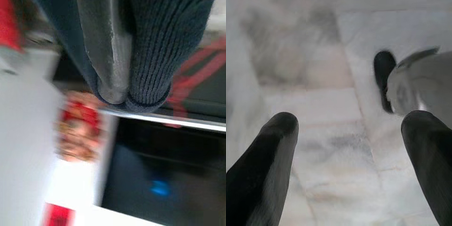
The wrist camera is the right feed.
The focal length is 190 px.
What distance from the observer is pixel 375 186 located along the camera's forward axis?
0.662 metres

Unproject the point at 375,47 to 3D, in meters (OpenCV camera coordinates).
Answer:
(0.110, -0.195, 0.563)

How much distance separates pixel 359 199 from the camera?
2.227 ft

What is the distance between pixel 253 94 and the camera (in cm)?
62.9

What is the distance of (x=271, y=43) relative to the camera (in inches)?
23.04

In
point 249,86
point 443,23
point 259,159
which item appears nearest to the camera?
point 259,159

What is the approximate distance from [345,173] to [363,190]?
90mm

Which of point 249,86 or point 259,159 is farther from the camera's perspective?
point 249,86

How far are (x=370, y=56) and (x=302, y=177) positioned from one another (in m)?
0.473

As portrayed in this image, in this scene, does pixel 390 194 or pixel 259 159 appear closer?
pixel 259 159

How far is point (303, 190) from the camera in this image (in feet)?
2.255

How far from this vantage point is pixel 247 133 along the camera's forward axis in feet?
2.183

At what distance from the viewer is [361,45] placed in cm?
56.5

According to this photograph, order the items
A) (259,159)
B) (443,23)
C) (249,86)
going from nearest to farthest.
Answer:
(259,159), (443,23), (249,86)

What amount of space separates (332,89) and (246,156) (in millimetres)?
541

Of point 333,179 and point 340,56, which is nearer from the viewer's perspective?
point 340,56

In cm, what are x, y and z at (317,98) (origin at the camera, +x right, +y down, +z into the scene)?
(-6.8, -4.6, 60.8)

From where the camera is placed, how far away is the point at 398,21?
544mm

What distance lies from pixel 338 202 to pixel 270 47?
1.906 ft

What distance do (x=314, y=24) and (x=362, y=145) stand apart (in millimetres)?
407

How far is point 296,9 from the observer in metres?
0.558

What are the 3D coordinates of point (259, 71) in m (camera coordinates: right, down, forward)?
(-0.257, -0.134, 0.609)

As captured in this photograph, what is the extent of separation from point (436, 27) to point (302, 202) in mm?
730
